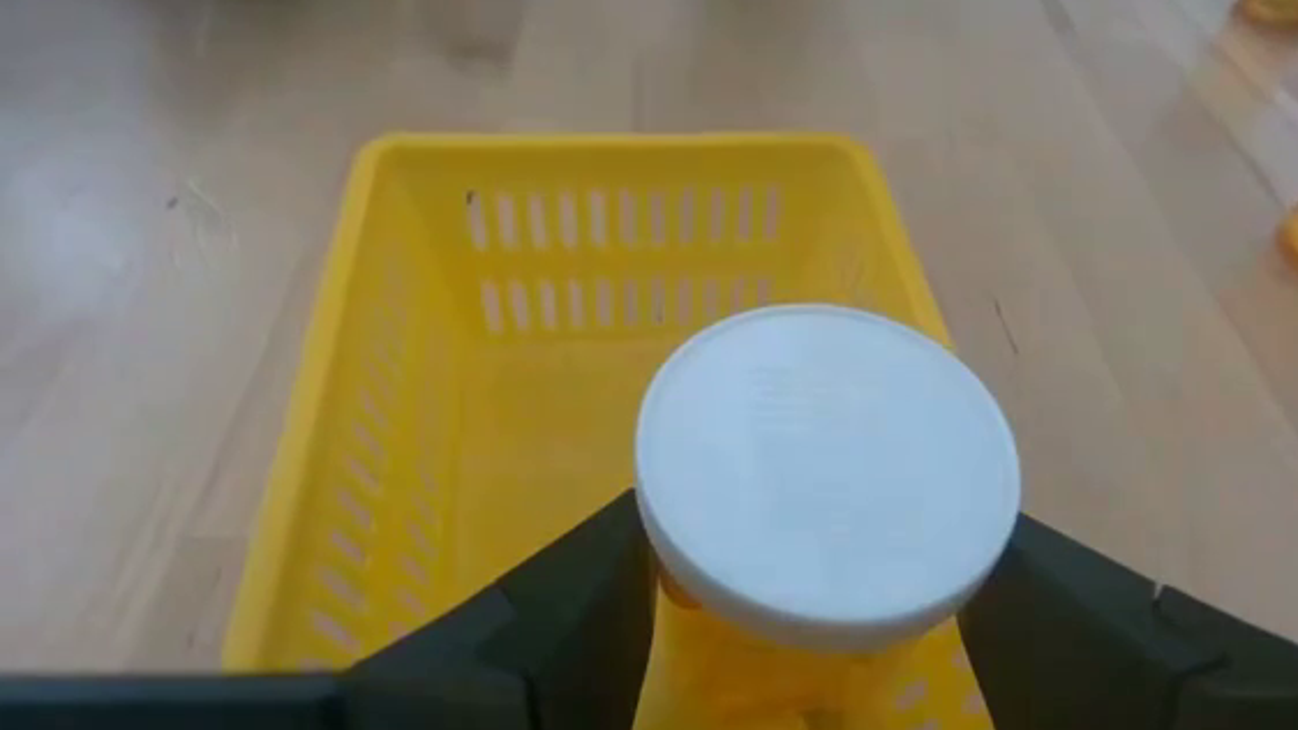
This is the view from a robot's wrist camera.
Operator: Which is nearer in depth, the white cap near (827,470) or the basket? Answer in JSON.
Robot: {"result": "white cap"}
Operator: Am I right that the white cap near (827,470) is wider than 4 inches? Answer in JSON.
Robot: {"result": false}
